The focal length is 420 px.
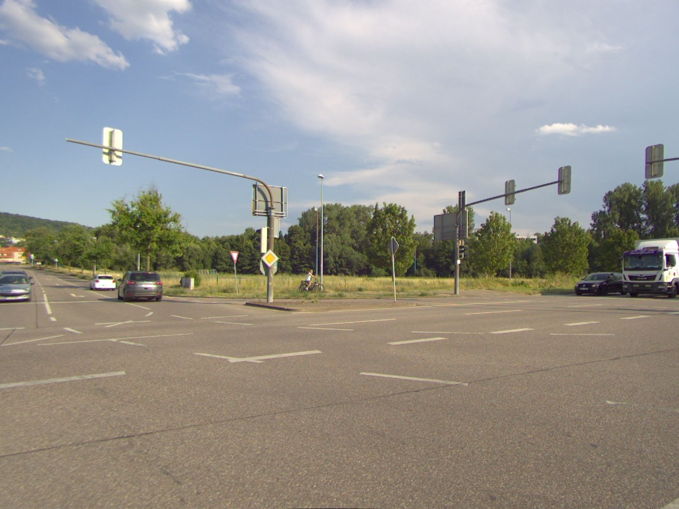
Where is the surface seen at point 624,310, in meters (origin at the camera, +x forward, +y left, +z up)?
(13.67, -9.27, -1.76)

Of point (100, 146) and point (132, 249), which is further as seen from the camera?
point (132, 249)

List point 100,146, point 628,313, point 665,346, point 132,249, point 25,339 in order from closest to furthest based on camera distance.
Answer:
1. point 665,346
2. point 25,339
3. point 628,313
4. point 100,146
5. point 132,249

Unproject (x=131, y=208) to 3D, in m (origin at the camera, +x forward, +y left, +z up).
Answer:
(35.21, 17.65, 3.76)

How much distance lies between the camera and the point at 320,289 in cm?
2554

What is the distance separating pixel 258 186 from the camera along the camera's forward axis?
19.1 m

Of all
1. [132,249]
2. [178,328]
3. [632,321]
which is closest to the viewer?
[178,328]

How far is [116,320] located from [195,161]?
8033 millimetres

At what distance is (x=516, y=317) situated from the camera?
1187 cm

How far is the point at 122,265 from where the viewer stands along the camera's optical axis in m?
49.2

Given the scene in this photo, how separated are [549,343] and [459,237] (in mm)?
19728

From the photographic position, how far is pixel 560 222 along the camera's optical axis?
59.1 m

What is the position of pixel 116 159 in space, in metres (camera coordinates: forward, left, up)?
(16.10, 8.62, 3.54)

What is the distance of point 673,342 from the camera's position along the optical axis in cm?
762

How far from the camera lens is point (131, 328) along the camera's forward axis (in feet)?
32.0

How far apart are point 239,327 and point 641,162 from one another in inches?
720

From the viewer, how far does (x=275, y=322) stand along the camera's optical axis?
10.9 meters

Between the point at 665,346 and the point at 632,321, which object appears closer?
the point at 665,346

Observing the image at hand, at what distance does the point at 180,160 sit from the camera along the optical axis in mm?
17091

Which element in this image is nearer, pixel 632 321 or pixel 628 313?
pixel 632 321

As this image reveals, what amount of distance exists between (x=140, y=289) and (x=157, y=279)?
2.96ft

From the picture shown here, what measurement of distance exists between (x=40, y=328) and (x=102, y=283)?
2945 cm

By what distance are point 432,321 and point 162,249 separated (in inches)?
1449
